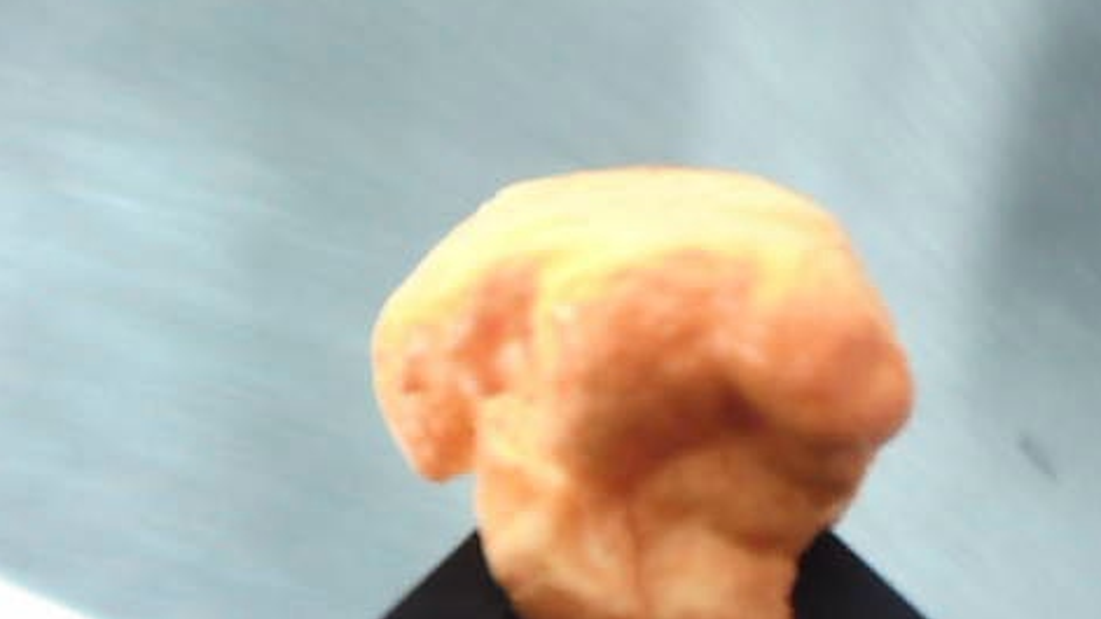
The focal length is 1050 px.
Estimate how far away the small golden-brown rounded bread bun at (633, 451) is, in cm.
8.5
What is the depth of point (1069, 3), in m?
0.239
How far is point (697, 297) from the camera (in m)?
0.080
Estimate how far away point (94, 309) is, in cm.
35.5
